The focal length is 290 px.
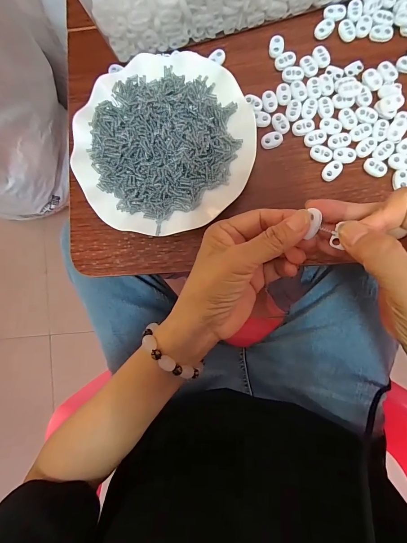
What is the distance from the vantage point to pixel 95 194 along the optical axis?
0.971ft

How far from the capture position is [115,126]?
0.981 ft

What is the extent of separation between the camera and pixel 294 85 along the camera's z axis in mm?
301

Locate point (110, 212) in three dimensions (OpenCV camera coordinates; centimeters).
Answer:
(-9.5, -6.1, 29.4)

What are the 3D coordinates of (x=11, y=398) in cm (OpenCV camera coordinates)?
(-88.0, 58.0, 131.0)

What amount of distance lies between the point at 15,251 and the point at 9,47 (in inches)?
25.88

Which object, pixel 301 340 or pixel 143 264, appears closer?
pixel 143 264

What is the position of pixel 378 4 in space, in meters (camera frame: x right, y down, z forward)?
(0.182, -0.277, 0.298)

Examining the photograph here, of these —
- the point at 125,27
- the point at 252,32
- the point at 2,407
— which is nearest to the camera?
the point at 125,27

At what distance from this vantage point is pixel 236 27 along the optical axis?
0.307 m

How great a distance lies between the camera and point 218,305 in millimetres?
206

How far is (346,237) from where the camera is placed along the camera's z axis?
18.7cm

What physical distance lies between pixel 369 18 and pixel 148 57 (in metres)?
0.235

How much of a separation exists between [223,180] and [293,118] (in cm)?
10.0

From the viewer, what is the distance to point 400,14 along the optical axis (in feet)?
0.960

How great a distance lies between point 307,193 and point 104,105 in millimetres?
233

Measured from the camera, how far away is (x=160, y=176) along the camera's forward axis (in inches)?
11.64

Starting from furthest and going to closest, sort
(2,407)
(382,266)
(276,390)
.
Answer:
(2,407) > (276,390) > (382,266)

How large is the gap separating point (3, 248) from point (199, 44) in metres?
0.895

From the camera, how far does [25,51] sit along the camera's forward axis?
1.735 feet

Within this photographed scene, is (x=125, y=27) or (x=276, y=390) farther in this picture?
(x=276, y=390)

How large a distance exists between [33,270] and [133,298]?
0.897 meters

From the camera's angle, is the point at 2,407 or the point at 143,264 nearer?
the point at 143,264
